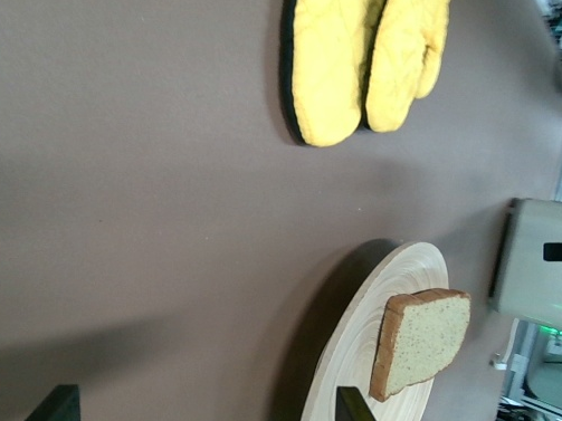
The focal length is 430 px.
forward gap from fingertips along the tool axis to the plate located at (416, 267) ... 265 mm
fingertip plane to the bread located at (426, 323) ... 280 mm
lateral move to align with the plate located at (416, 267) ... Right by 187 mm
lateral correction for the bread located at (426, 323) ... Right
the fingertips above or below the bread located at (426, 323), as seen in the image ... Below
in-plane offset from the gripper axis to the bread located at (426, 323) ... Right by 206 mm, then down by 59 mm
